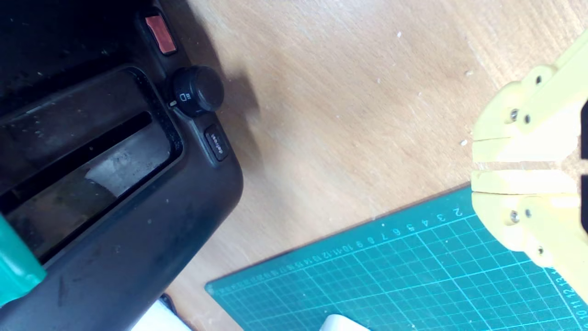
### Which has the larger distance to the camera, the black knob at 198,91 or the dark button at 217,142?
The dark button

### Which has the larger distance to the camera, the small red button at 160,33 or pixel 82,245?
The small red button at 160,33

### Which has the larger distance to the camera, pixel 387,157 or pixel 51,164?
Pixel 387,157

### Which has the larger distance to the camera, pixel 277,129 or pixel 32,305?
Pixel 277,129

